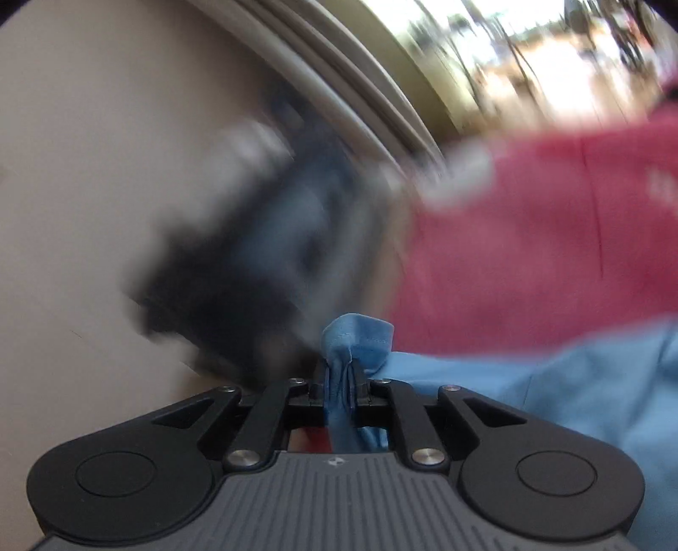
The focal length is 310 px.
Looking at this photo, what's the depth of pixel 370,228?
30.2 centimeters.
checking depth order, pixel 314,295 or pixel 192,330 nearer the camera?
Pixel 192,330.
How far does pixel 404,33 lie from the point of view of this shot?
122.5 centimeters.
